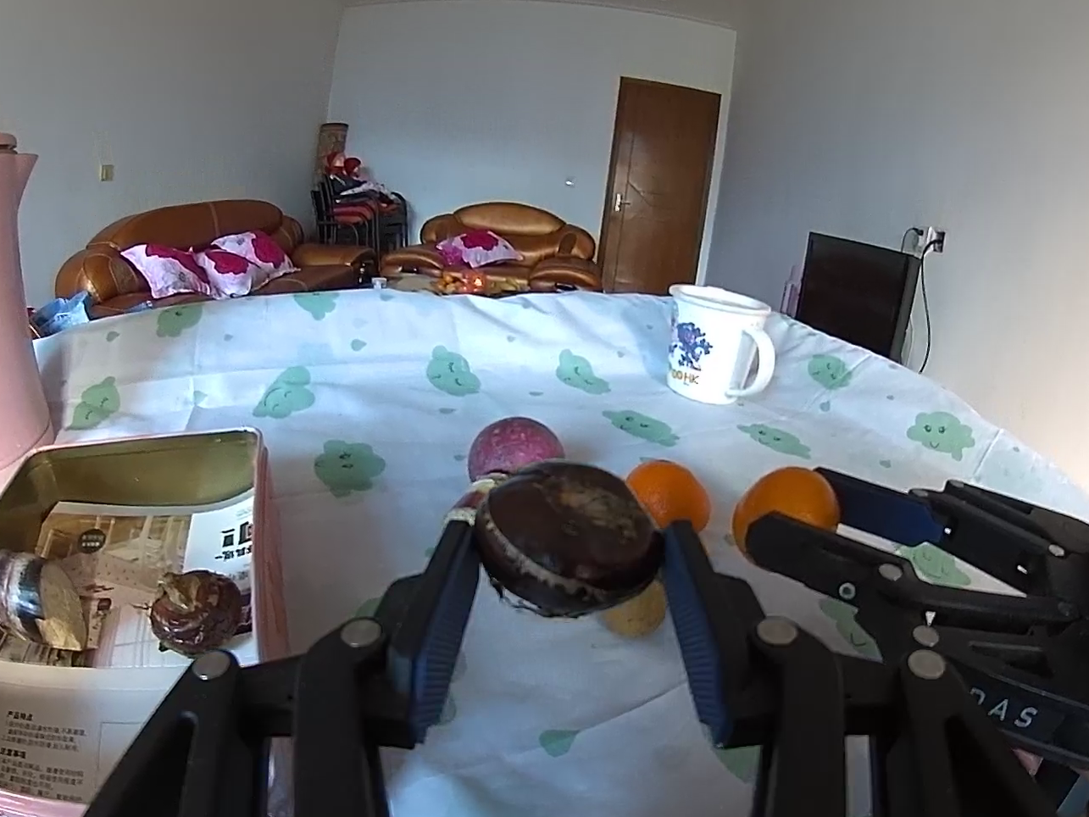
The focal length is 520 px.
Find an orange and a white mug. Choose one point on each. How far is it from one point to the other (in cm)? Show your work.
Orange: pixel (670, 490), depth: about 25.1 cm
White mug: pixel (718, 333), depth: about 44.6 cm
Offset in the image plane: about 13.3 cm
Depth offset = 44.6 - 25.1 = 19.5 cm
Distance = sqrt(offset in the image plane^2 + depth offset^2) = sqrt(13.3^2 + 19.5^2) = 23.6 cm
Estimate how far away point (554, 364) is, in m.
0.496
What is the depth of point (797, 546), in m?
0.141
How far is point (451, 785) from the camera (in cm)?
12.6
